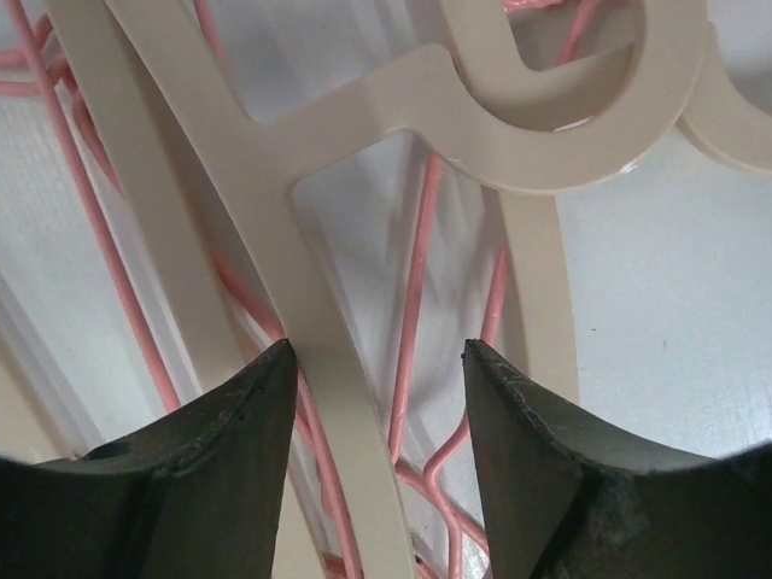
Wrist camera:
Does reaching the beige hook located at (758,141) mean moving the hand left or right? -> Measured against the claw, the beige hook located at (758,141) lies right.
In gripper-forward terms, how far away is the beige hook located at (758,141) from the tips? -> The approach depth from the fingertips to the beige hook located at (758,141) is about 4.0 centimetres.
